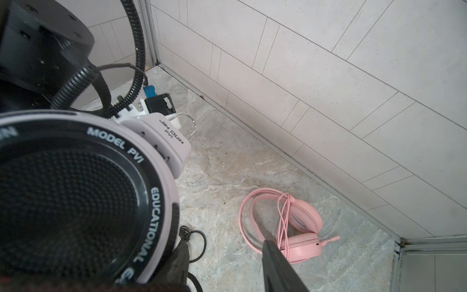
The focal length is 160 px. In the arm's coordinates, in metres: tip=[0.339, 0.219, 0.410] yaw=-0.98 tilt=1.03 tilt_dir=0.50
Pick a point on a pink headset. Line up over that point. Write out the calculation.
Pink headset: at (305, 235)
Going straight down, the gripper lands at: (200, 264)
Error right in the image: about 0.257 m
Error up in the image: about 0.054 m
Image right, in the arm's axes = (cos(yaw), sin(yaw)) = (cos(-0.98), sin(-0.98)) = (0.557, -0.830)
Image up, in the arm's axes = (-sin(yaw), cos(yaw)) = (0.830, 0.557)
Move = error right * image right + error up * image up = 0.257 * (0.557, -0.830) + 0.054 * (0.830, 0.557) = (0.188, -0.183) m
Target = tip + move = (0.339, 0.219) + (0.188, -0.183) = (0.527, 0.036) m
Distance to move = sqrt(0.188^2 + (-0.183)^2) = 0.262 m
Lined up to begin with (within 0.02 m)? 0.262 >= 0.02, so no
